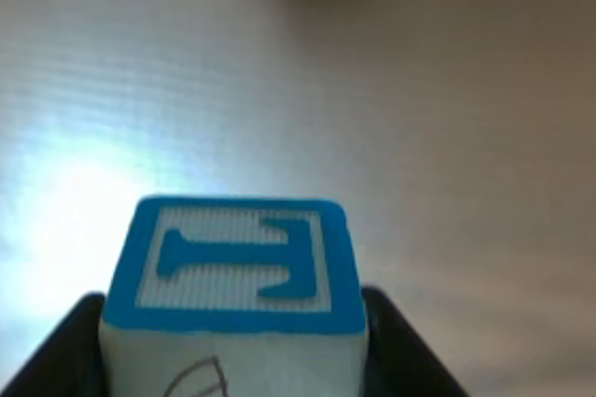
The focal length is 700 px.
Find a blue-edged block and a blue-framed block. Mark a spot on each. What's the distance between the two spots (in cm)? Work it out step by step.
Blue-edged block: at (236, 314), depth ≈ 7.7 cm
Blue-framed block: at (340, 321), depth ≈ 7.7 cm
Offset across the image ≈ 1.2 cm
Depth offset = 7.7 - 7.7 = 0.0 cm
Distance = √(offset across the image² + depth offset²) = √(1.2² + 0.0²) = 1.2 cm
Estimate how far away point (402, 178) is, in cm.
17.6
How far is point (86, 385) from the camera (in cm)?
7.3
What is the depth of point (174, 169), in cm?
17.9
